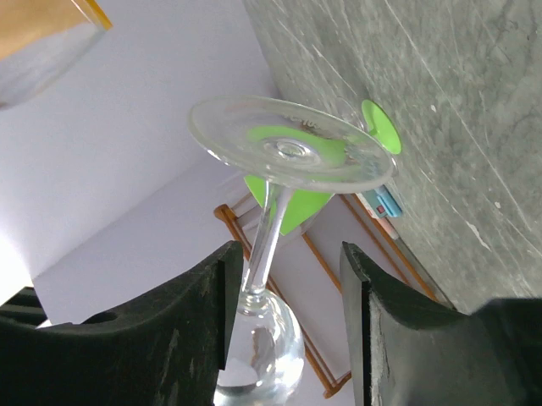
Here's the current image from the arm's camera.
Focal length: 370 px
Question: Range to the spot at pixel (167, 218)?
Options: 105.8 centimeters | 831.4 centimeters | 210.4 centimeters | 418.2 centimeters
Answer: 105.8 centimeters

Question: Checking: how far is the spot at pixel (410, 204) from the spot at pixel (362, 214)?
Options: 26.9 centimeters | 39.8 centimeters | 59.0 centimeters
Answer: 39.8 centimeters

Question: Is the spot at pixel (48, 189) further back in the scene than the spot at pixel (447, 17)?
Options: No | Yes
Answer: Yes

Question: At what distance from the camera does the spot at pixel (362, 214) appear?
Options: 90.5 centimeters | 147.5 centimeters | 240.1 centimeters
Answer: 90.5 centimeters

